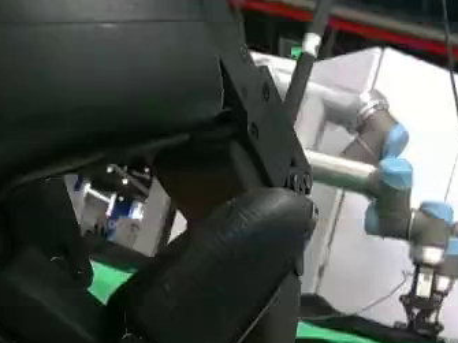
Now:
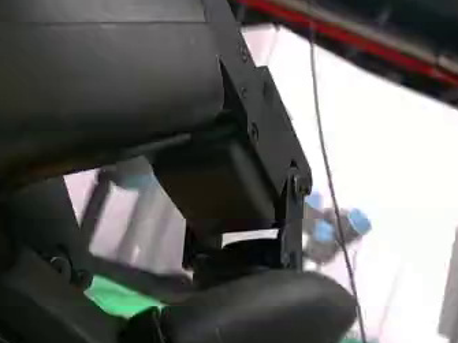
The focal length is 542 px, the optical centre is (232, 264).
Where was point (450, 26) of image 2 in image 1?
out of view
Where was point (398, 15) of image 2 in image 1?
out of view
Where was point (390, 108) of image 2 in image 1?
out of view
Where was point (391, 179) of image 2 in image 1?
out of view
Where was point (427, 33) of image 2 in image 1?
out of view
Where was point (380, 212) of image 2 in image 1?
out of view
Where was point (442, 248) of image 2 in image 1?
out of view
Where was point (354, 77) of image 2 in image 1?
out of view
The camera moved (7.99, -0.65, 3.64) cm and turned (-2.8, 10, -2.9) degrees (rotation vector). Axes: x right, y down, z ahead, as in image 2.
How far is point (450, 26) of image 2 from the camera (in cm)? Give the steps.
In image 1: out of view, so can't triangulate
Depth ≈ 331.0 cm
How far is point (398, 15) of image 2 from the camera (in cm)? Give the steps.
In image 1: out of view, so can't triangulate
Depth ≈ 337.5 cm
